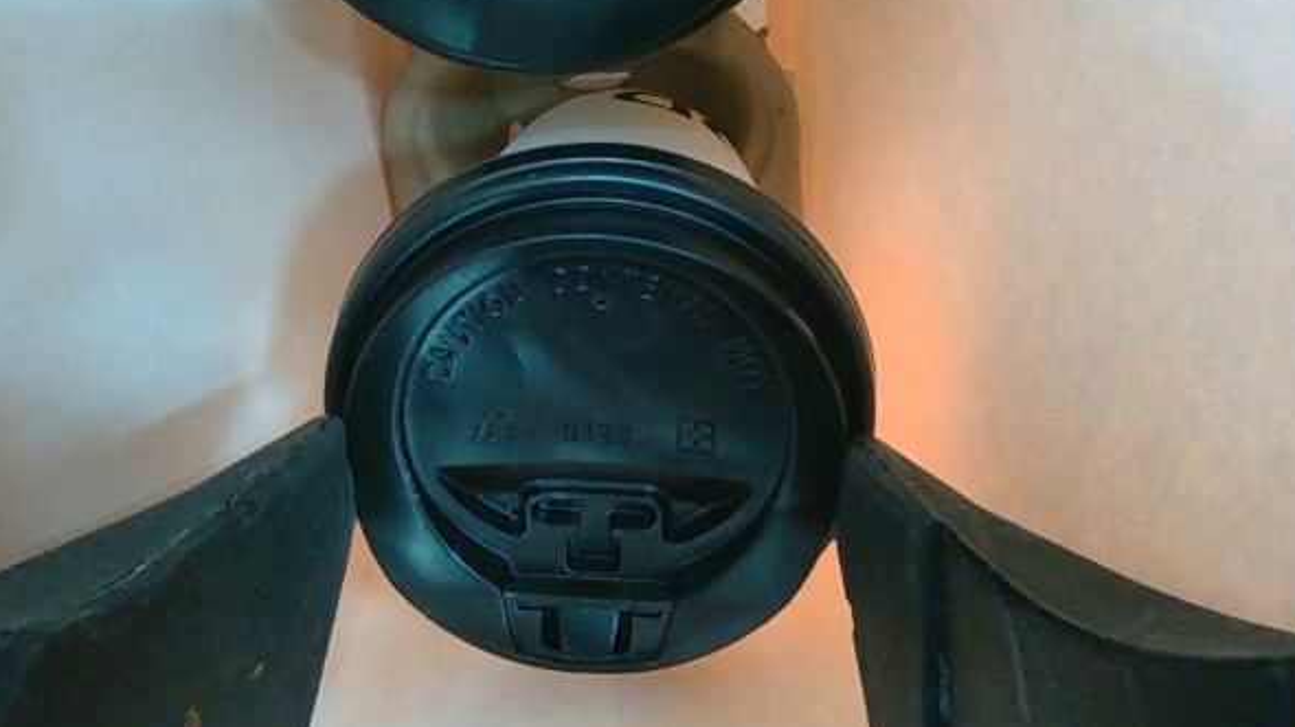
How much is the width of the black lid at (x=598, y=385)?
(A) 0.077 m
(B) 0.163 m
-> A
